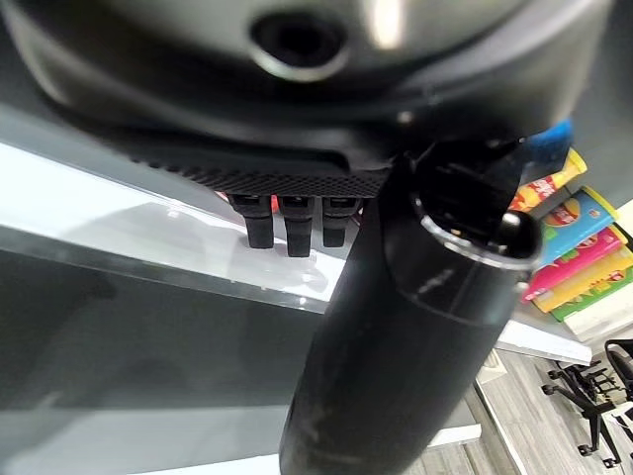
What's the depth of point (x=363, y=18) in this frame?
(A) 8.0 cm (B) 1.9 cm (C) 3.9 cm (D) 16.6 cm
(C) 3.9 cm
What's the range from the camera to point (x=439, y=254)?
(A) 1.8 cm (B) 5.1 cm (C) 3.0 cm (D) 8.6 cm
(B) 5.1 cm
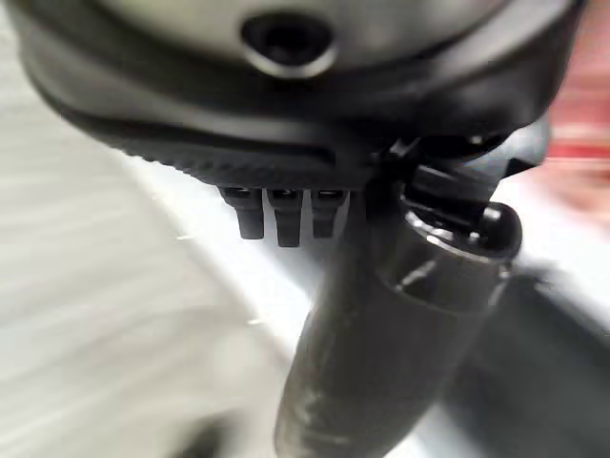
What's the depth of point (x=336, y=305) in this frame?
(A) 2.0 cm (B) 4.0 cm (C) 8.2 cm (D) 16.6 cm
(C) 8.2 cm
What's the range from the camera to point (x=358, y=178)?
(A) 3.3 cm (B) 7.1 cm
(B) 7.1 cm
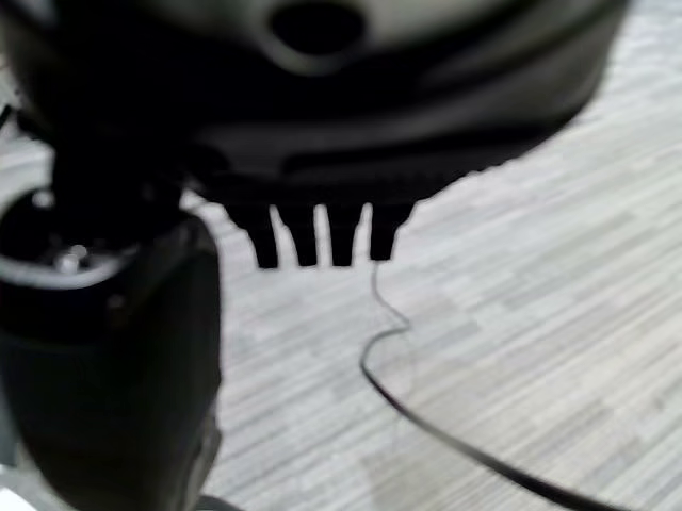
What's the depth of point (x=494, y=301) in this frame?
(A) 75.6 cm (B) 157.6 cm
(A) 75.6 cm
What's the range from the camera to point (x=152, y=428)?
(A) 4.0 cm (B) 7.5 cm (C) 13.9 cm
(B) 7.5 cm
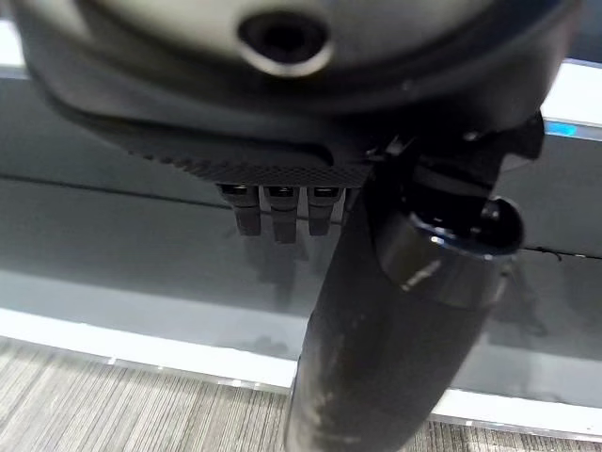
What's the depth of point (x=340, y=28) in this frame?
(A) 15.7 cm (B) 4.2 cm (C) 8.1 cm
(B) 4.2 cm
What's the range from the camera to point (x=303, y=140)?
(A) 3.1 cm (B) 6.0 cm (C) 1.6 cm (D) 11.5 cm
(B) 6.0 cm
